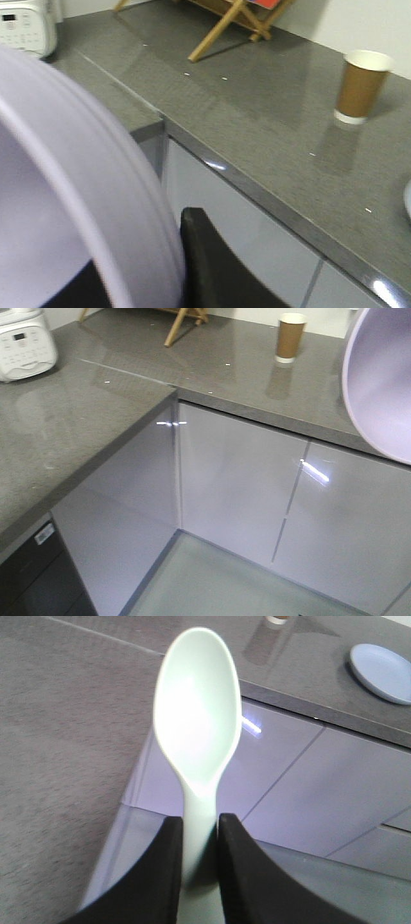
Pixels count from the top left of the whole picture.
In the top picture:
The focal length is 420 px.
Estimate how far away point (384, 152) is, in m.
0.783
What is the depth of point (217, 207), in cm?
82.4
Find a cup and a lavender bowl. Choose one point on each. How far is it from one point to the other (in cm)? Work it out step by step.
Cup: at (362, 85), depth ~ 79.9 cm
Lavender bowl: at (4, 198), depth ~ 16.1 cm
Difference across the image ~ 44.7 cm
Depth difference = 79.9 - 16.1 = 63.8 cm
Total distance = sqrt(difference across the image**2 + depth difference**2) = sqrt(44.7**2 + 63.8**2) = 77.9 cm
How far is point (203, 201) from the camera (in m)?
0.860
